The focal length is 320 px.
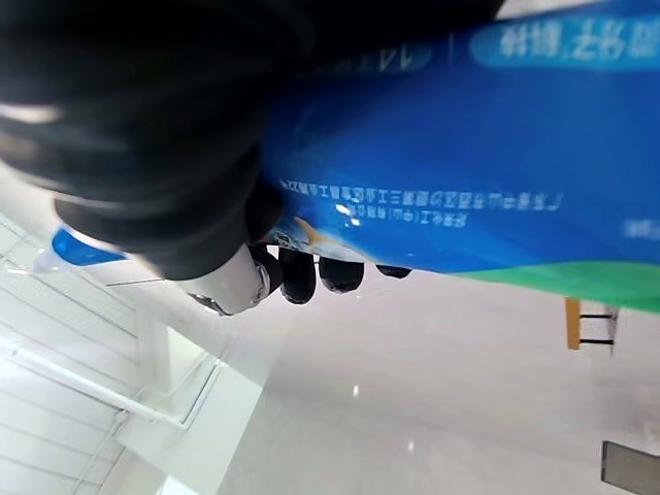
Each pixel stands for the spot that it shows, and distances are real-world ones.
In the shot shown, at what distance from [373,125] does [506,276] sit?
0.059m

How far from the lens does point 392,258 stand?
0.327 ft

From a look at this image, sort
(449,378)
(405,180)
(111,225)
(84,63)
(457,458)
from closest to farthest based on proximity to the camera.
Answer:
(84,63) < (111,225) < (405,180) < (449,378) < (457,458)

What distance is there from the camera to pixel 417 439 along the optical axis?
1263 millimetres

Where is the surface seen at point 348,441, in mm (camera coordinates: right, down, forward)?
(140, 761, 1391)

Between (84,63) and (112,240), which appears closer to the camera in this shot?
(84,63)

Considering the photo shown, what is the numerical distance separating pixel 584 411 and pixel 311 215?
100.9cm

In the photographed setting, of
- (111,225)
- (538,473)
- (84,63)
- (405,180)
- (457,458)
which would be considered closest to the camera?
(84,63)

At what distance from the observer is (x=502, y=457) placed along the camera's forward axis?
1100 millimetres

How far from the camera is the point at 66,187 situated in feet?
0.192

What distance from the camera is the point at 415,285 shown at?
668 millimetres

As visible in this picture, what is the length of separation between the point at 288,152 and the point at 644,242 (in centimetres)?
8.0

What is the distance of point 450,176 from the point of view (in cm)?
8.0

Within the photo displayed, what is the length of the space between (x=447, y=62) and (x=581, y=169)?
3.2 centimetres

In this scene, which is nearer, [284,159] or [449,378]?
[284,159]

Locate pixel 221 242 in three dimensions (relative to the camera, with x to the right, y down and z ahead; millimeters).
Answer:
(-24, -5, 82)

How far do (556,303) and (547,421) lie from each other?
20.71 inches

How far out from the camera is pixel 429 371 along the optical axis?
3.043 ft

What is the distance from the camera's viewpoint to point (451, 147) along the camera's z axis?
69mm

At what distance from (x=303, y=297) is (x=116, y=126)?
0.144 meters

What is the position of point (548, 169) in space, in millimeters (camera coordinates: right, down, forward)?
(45, -18, 64)

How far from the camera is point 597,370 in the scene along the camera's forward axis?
64.9 centimetres

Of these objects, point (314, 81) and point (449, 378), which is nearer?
point (314, 81)
